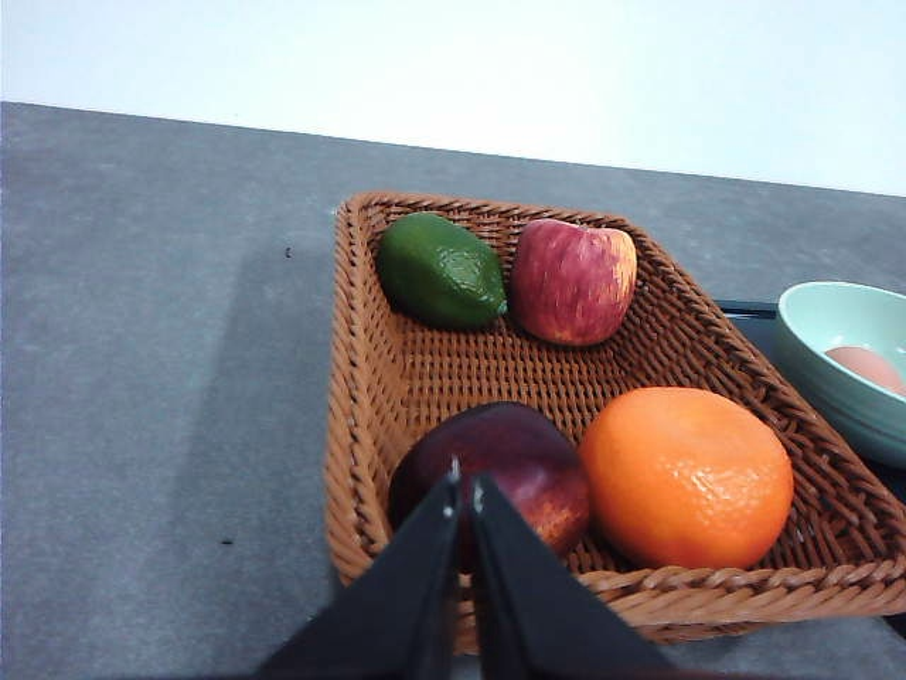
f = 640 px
To drag the orange at <690, 475> away from the green fruit at <439, 272>, should I pull it leftward in the picture?
No.
Slicing the image top to bottom at a point between the green fruit at <439, 272> and the orange at <690, 475>, would the orange at <690, 475> be in the left or right half?
Right.
Using a camera frame where z increases straight out from the lens, is the z value of the green fruit at <439, 272> smaller than that of the orange at <690, 475>?
No.
Which of the green fruit at <439, 272> or the orange at <690, 475> would a ball rolled straight from the camera at constant speed hit first, if aimed at each in turn?
The orange.
